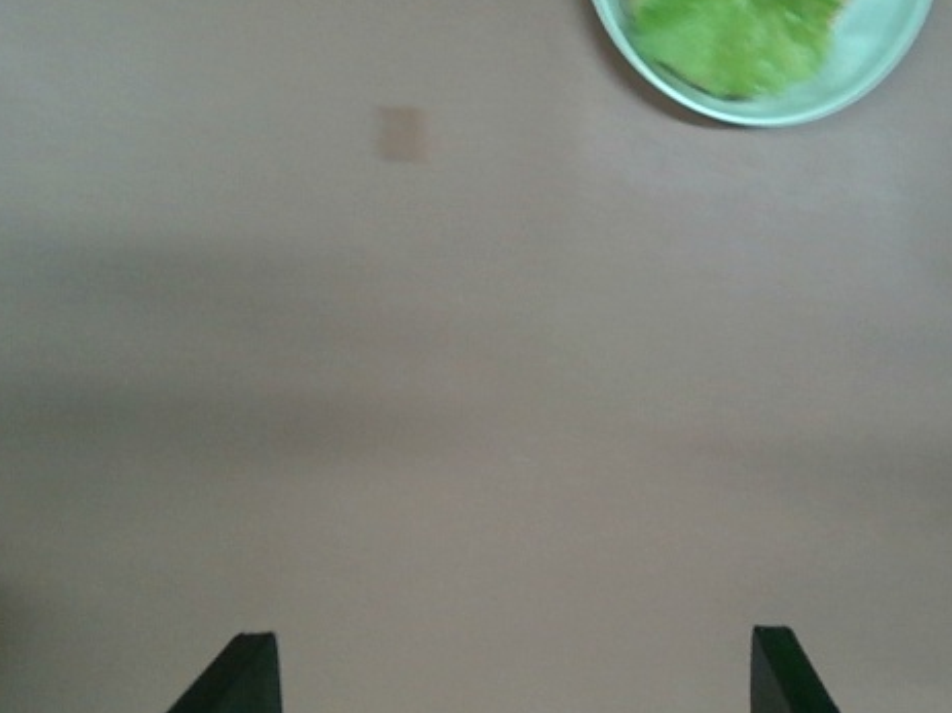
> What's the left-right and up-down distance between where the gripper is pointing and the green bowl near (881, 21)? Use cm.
18.5 centimetres to the right, 21.8 centimetres up.
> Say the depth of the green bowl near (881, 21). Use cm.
44.6 centimetres.
